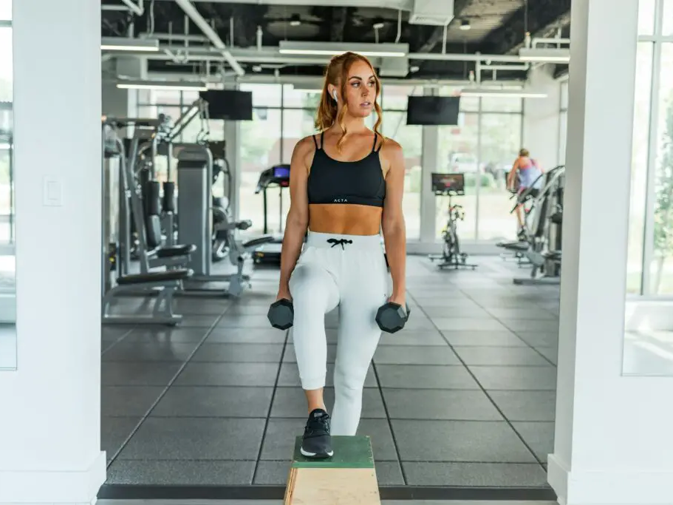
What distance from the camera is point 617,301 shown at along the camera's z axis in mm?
2913

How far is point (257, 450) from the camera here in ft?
11.7

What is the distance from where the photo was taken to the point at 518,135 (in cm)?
1593

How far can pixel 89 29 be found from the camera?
284cm

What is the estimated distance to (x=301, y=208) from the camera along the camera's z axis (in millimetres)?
2499

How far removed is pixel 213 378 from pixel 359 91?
2959 millimetres

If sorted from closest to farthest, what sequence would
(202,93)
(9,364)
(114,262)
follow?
(9,364), (114,262), (202,93)

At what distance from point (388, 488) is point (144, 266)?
514 centimetres

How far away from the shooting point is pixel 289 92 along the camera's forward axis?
15.8 m

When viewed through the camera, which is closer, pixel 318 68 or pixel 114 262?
pixel 114 262

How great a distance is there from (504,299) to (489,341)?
2473 mm

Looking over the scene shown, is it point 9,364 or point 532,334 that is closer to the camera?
point 9,364

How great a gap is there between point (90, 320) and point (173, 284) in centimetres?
392

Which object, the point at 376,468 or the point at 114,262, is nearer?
the point at 376,468

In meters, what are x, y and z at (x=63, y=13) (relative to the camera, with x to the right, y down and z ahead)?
(-0.97, -0.85, 2.79)

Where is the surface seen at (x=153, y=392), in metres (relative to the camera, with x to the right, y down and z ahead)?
(-1.07, 0.82, 4.58)

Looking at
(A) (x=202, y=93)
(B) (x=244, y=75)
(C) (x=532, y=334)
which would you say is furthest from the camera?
(B) (x=244, y=75)

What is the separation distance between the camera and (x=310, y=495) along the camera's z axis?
2.11 meters

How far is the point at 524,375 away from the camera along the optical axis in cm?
512

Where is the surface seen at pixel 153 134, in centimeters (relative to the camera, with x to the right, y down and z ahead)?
(-183, -118, 785)

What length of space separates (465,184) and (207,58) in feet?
20.6

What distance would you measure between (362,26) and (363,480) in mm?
11037

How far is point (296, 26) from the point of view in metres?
12.6
